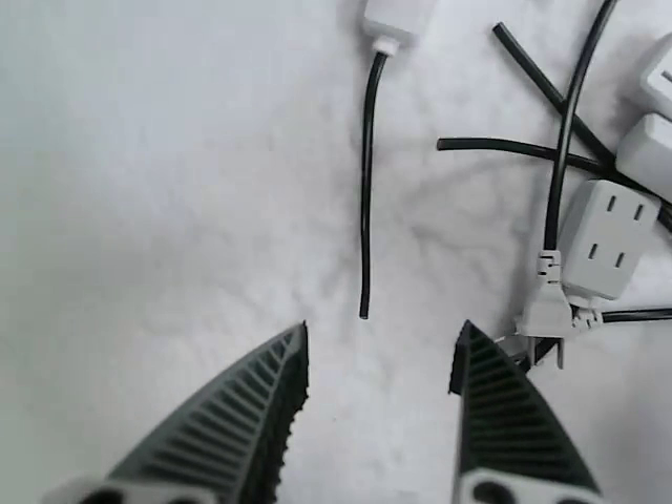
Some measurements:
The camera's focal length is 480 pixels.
- How far does point (470, 93) lie from the point of view of this shot?
- Looks like 206 mm.
- depth of point (572, 268)
- About 200 mm.
- How far is point (190, 184) away from point (404, 152)?
- Around 102 mm.
- i need the depth for point (205, 134)
- Estimated at 224 mm.
- Where along the depth axis is point (404, 152), counting from the camera?
- Close to 215 mm.
